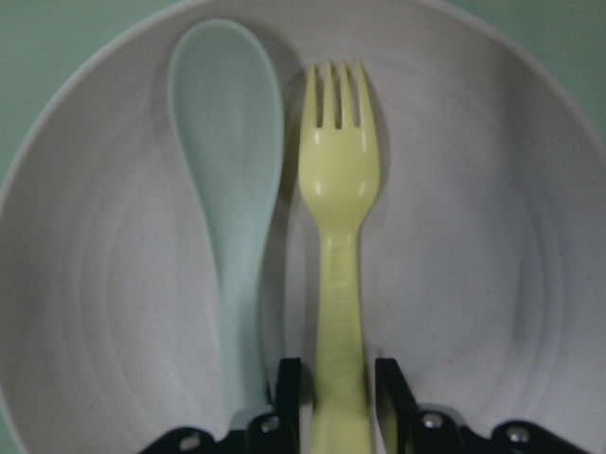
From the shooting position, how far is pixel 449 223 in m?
0.151

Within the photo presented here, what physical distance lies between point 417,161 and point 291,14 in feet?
0.202

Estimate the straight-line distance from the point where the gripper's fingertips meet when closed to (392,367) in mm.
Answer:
24

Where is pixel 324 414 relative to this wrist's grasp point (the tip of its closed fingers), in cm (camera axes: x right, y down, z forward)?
(-0.5, 0.5, -1.2)

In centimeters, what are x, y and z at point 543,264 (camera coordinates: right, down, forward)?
(8.3, 1.2, 15.2)

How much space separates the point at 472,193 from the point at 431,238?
2.0 centimetres

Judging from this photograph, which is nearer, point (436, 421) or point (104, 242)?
point (436, 421)

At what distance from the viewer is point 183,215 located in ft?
0.499

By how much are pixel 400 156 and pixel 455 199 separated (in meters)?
0.024

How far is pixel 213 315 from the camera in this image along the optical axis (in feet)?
0.508

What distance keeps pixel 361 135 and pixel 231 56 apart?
0.152 feet

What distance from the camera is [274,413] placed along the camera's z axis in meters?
0.117

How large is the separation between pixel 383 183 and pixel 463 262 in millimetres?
40

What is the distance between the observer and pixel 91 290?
0.508 ft

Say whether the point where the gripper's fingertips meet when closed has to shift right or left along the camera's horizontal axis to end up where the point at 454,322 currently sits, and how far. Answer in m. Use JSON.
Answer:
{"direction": "right", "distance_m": 0.040}

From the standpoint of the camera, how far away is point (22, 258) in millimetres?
141

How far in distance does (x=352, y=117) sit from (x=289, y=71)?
0.026m

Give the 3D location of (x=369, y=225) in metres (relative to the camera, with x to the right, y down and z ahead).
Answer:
(0.023, -0.001, 0.152)

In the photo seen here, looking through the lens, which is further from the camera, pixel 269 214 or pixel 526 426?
pixel 269 214

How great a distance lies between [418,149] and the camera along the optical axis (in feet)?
0.486

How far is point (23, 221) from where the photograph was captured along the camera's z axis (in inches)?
5.45

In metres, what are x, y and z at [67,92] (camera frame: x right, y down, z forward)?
(-0.067, -0.039, 0.125)

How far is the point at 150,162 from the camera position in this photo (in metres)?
0.150
